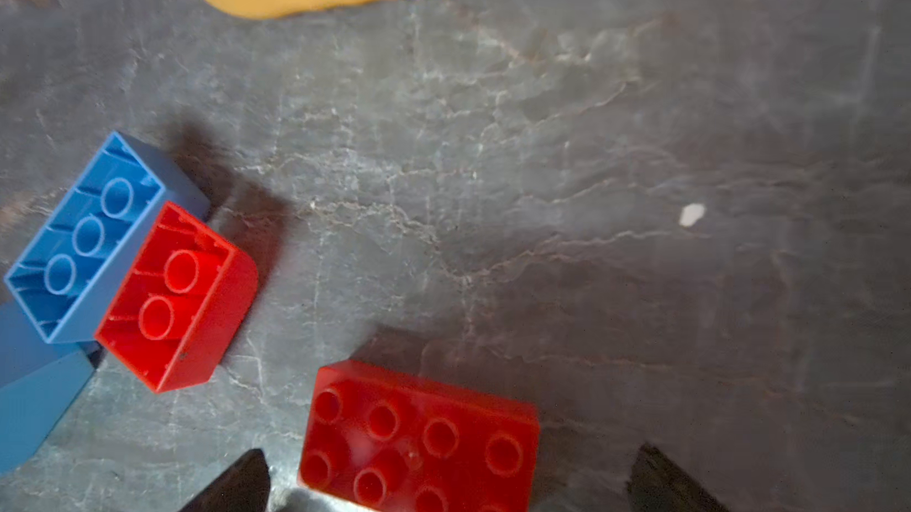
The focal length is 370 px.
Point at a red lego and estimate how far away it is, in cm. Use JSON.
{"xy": [419, 448], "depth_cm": 9.8}
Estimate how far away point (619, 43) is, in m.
0.121
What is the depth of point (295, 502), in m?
0.125
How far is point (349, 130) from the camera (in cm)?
13.7
